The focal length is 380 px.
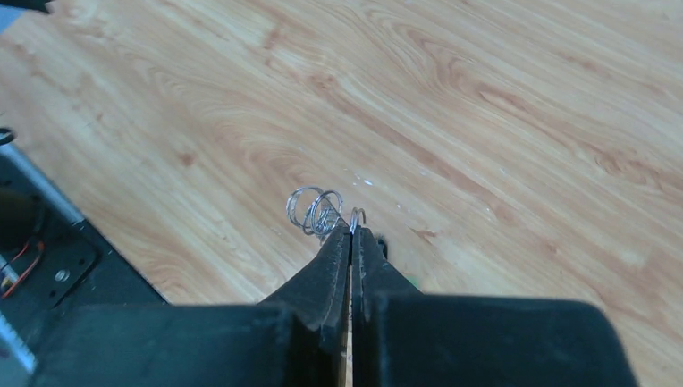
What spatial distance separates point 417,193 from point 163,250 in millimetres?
260

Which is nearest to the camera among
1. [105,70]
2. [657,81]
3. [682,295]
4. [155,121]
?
[682,295]

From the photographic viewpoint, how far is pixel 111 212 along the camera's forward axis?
1.349 feet

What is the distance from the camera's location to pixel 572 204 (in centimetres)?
34.3

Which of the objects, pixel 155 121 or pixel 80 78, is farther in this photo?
pixel 80 78

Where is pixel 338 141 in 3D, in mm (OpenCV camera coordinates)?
(-3, -53, 394)

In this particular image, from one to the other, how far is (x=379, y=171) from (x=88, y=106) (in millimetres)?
353

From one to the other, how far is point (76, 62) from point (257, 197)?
0.307 meters

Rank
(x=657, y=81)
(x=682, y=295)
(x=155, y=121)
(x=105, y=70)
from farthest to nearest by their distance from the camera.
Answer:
(x=105, y=70)
(x=155, y=121)
(x=657, y=81)
(x=682, y=295)

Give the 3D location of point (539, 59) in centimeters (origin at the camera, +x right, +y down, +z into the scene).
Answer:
(20.4, -13.8, 38.6)

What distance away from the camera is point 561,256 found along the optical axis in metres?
0.332

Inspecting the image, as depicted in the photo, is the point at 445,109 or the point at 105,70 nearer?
the point at 445,109

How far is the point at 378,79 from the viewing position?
1.337 feet

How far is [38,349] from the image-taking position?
375 mm

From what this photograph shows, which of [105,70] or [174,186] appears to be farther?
[105,70]

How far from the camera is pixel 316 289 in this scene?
8.5 centimetres

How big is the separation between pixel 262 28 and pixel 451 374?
1.568ft

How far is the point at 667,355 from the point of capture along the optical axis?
0.300m

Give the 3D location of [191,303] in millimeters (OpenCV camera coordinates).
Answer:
(-143, 105, 371)

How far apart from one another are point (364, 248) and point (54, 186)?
45.7 cm

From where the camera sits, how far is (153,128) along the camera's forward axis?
1.419 feet

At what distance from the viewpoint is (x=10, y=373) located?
0.375 meters

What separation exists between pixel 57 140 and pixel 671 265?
635 millimetres
